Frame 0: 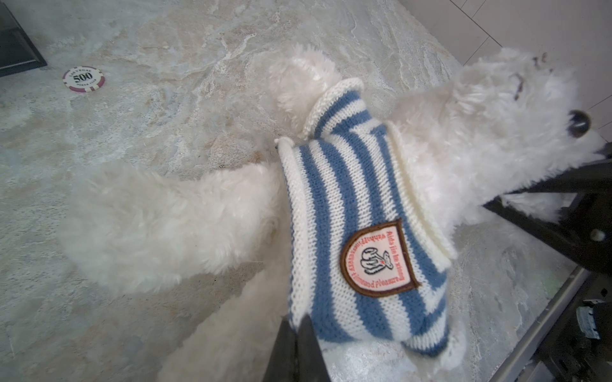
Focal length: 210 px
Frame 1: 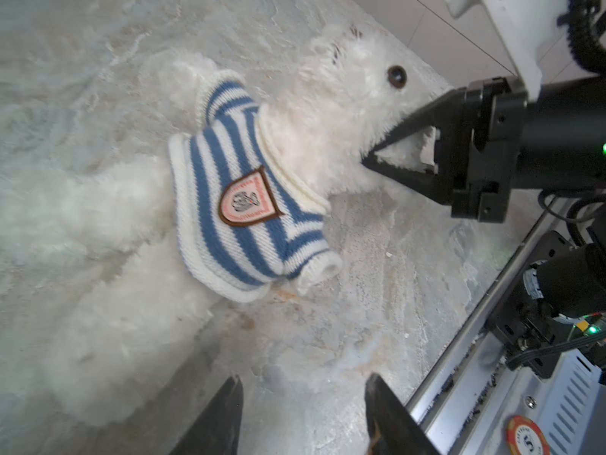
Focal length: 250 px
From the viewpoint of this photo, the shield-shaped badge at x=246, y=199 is 16.0 centimetres away.
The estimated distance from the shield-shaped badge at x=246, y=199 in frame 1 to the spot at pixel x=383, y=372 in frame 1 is 19.1 centimetres.
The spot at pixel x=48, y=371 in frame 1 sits 17.8 centimetres from the camera.
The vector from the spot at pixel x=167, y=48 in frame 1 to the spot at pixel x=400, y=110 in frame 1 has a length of 36.7 centimetres.
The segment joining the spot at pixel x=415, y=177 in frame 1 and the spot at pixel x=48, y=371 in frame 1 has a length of 30.0 centimetres.
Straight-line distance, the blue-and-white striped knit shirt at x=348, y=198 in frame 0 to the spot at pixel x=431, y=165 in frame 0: 5.7 centimetres.
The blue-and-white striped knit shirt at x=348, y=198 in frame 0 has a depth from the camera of 11.1 centimetres.
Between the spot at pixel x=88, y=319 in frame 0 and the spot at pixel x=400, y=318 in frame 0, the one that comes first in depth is the spot at pixel x=400, y=318 in frame 0.
